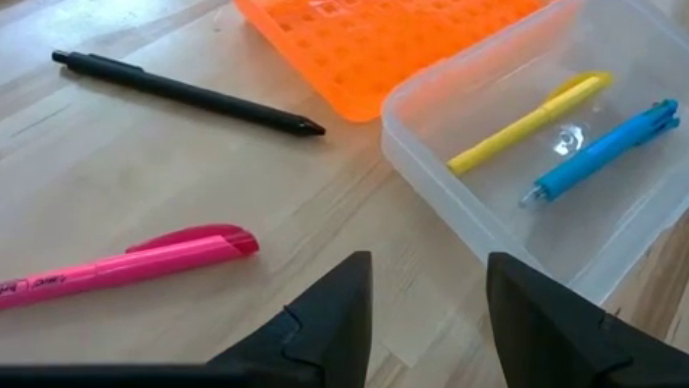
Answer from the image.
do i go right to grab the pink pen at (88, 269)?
No
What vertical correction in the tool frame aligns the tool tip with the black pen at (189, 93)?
0.9 inches up
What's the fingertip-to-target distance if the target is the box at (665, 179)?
About 9.1 inches
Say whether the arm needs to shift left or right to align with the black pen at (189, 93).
Left
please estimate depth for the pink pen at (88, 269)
About 7.3 inches
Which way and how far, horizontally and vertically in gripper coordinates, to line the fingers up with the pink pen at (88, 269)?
5.2 inches left, 1.4 inches down
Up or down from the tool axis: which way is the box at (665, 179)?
Down
